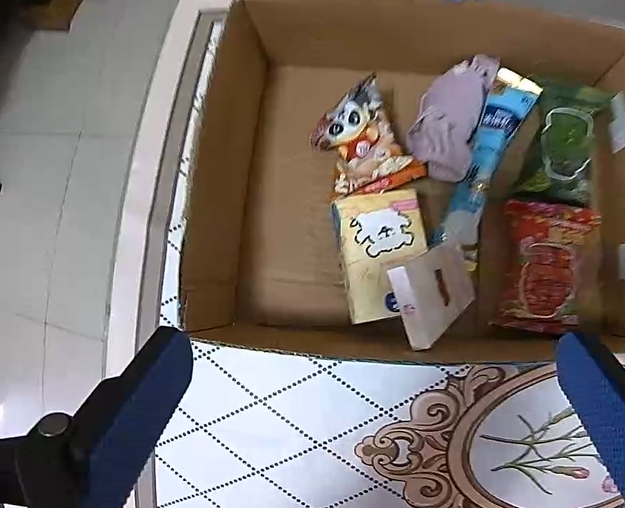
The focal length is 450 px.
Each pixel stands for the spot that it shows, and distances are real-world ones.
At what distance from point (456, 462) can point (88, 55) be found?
62.12 inches

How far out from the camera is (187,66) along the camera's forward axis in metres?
0.426

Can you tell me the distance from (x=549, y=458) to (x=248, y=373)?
0.905 ft

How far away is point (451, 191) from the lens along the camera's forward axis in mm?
364

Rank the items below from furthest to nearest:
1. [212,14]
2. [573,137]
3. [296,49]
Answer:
[212,14]
[296,49]
[573,137]

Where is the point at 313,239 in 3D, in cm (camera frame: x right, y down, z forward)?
(0.1, -1.2, 37.2)

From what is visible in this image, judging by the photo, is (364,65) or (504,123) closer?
(504,123)

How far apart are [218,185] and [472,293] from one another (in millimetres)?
216

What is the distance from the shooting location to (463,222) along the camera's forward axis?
34.0 cm

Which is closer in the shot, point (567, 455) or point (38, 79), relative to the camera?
point (567, 455)

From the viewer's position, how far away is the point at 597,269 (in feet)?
1.100

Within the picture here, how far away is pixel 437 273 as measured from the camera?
29.8cm

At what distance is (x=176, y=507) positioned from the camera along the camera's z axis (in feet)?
1.189

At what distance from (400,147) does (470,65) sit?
0.096m

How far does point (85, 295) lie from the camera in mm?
1177

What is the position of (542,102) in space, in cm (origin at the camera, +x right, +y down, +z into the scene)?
(19.4, -12.6, 32.5)

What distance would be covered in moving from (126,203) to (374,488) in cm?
34.6

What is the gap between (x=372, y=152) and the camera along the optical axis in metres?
0.334

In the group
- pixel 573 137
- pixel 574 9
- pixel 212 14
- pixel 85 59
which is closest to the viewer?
pixel 573 137

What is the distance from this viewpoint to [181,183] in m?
0.406

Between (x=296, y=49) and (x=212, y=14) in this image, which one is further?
(x=212, y=14)

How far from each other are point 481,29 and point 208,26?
11.39 inches

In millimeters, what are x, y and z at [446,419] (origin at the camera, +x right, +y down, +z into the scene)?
(108, 143, 346)
